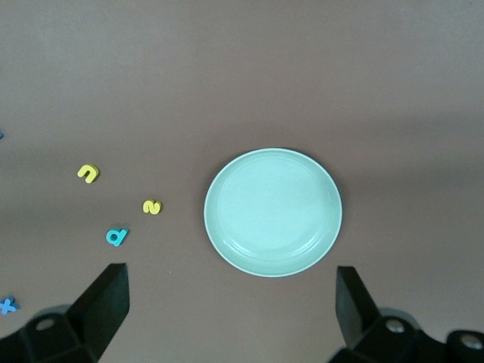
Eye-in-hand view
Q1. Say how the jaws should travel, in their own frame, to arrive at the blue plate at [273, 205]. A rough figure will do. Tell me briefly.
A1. It's 4 centimetres right, 7 centimetres down and 36 centimetres forward.

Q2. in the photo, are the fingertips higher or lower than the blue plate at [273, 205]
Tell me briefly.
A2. In the photo, the fingertips appear lower than the blue plate at [273, 205].

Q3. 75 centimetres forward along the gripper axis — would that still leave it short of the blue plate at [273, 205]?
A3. no

